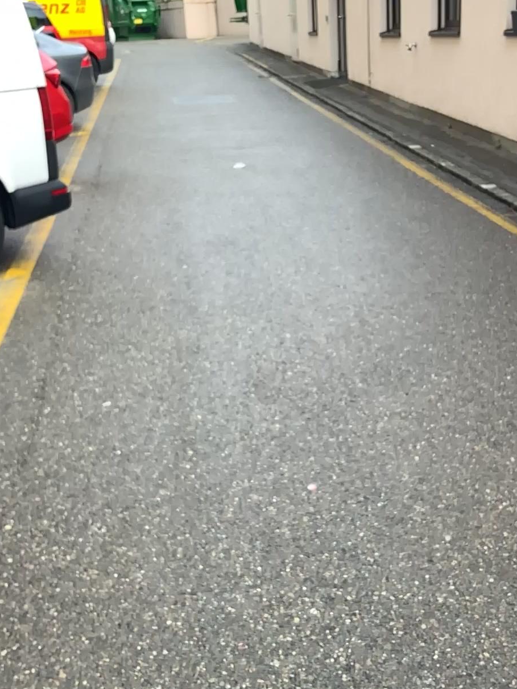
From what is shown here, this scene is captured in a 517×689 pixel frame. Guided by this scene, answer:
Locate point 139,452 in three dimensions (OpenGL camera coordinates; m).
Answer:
(-0.43, -0.39, -3.32)

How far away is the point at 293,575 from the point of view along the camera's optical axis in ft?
8.45

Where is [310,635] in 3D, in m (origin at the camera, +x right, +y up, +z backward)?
(0.13, -0.74, -2.33)

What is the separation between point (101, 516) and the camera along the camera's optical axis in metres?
2.91

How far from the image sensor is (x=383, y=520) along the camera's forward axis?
9.29 ft

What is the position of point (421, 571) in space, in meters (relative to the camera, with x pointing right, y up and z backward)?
(0.46, -0.64, -2.57)

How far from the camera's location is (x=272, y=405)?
3659 mm

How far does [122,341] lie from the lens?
4406 mm

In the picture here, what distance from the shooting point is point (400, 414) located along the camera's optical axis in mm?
3559

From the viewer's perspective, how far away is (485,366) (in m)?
4.00

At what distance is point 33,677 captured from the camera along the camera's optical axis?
222 cm

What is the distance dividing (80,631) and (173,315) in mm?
2513

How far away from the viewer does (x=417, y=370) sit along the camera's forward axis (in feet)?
13.0
